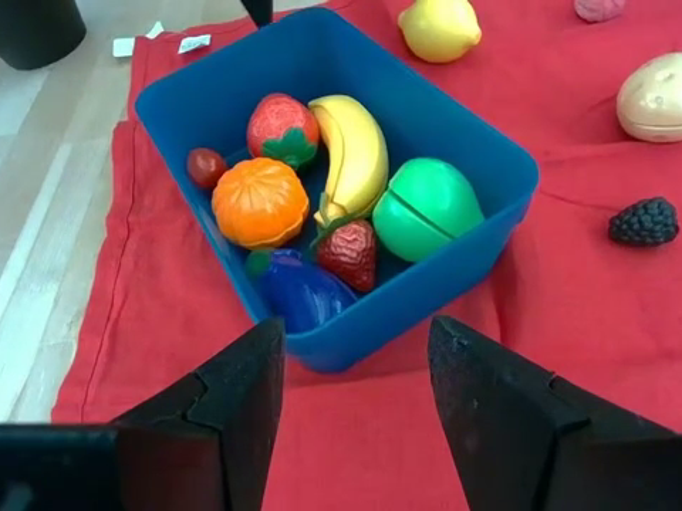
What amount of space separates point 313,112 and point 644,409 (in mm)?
221

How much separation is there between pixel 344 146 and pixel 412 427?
0.148 m

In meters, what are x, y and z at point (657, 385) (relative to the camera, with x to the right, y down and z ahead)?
(0.128, 0.053, 0.192)

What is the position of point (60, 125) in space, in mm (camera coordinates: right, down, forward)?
(-229, -106, 362)

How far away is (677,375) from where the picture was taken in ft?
0.633

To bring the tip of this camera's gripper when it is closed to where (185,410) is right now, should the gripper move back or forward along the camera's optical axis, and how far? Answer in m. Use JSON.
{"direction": "back", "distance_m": 0.047}

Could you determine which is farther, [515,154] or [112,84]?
[112,84]

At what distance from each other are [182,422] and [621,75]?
334 millimetres

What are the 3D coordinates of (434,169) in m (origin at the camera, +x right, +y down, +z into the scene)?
(0.042, -0.039, 0.213)

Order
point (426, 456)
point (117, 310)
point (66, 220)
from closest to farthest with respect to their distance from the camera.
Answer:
point (426, 456), point (117, 310), point (66, 220)

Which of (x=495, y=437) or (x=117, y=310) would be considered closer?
(x=495, y=437)

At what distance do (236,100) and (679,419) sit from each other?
10.74 inches

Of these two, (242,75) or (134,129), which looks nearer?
(242,75)

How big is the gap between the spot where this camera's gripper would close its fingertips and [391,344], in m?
0.114

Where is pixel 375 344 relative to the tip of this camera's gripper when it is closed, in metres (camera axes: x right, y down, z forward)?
(0.011, 0.020, 0.100)

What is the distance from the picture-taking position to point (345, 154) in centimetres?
25.1

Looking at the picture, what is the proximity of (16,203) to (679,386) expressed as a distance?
15.82 inches

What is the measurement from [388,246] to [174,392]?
164 millimetres

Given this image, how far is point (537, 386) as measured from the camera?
7.1 centimetres

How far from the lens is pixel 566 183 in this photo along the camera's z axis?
0.255 metres

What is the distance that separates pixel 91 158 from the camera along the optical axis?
0.333 m

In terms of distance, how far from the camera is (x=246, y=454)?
68 mm

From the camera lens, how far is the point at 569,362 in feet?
0.662

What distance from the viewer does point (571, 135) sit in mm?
274

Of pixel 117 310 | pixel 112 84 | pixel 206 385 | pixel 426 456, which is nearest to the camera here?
pixel 206 385

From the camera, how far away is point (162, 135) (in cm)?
26.4

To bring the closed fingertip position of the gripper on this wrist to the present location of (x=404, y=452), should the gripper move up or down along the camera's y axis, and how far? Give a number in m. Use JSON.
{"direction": "down", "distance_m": 0.062}
